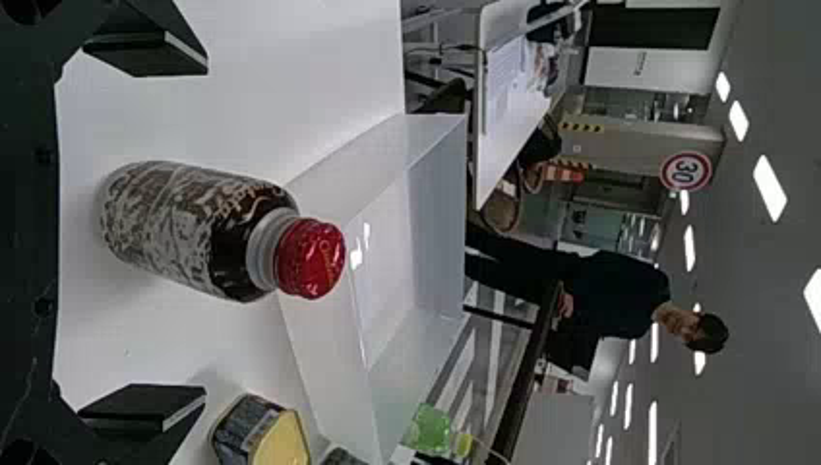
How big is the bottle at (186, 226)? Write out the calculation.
True size ~ 13.6 cm
Opposite edges: (100, 207), (344, 263)
Size in pixels = sqrt((344 - 100)**2 + (263 - 207)**2) = 250 px
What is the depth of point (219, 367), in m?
0.335
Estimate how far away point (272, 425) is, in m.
0.336
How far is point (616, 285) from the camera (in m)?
2.104
